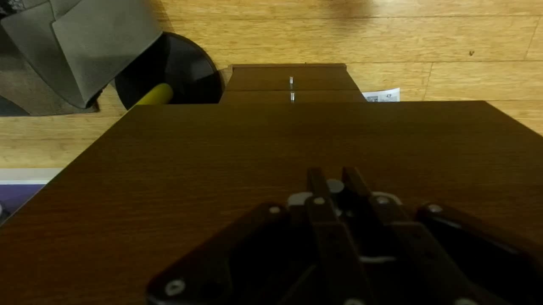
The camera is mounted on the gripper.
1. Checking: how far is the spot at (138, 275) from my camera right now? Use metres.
0.136 m
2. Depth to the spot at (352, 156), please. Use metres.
0.220 m
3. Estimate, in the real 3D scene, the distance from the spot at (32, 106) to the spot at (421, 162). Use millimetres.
1339 mm
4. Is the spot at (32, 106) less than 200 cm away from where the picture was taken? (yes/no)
yes
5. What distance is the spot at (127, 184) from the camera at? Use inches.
7.7 in
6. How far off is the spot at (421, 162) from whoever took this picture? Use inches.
8.4 in
